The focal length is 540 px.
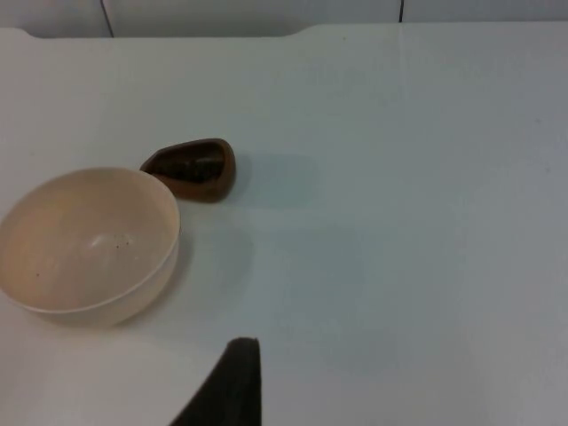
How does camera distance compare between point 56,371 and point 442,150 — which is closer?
point 56,371

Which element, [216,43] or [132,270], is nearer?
[132,270]

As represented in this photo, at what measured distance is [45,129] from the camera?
0.616m

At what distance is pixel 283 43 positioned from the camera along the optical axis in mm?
708

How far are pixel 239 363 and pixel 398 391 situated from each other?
0.321 m

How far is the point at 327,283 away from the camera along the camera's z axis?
461 millimetres

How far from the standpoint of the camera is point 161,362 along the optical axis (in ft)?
1.383

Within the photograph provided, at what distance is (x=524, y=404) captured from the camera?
384mm

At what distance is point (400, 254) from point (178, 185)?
218mm

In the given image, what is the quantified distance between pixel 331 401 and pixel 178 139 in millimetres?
335

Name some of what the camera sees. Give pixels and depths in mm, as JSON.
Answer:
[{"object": "bowl", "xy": [87, 244], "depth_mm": 495}, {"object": "cup", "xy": [193, 169], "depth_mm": 538}]

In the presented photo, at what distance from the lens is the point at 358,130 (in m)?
0.588

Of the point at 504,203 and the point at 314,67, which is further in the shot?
the point at 314,67

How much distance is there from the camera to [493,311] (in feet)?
1.424

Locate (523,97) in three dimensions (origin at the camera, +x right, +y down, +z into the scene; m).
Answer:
(0.268, -0.147, 0.610)

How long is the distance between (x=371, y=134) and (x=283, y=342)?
0.868ft

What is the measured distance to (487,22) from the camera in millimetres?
728

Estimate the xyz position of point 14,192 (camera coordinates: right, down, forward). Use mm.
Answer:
(-271, -37, 552)
